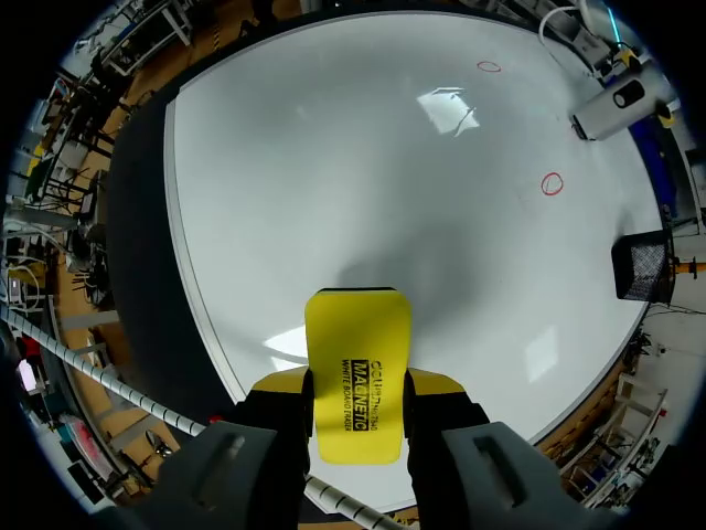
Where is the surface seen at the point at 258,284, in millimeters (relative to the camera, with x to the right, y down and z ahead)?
(-74, 10, 162)

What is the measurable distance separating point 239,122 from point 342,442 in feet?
0.852

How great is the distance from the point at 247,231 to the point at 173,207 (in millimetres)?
96

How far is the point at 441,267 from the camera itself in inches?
6.34

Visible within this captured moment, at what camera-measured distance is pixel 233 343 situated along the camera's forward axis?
0.161 meters

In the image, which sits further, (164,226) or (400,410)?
(164,226)

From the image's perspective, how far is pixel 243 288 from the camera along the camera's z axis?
0.162 m

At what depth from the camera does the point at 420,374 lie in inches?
3.71

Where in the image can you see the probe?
(612, 105)

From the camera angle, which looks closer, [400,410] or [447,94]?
[400,410]

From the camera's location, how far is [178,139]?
0.165 m

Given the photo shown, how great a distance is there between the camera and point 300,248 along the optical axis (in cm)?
16.2

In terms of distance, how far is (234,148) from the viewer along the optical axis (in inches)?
6.48

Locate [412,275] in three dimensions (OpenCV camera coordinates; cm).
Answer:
(3.8, 0.4, 16.1)

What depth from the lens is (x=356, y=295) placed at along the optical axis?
0.096 m

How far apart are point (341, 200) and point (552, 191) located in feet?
0.676

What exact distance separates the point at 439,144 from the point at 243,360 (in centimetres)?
23.8
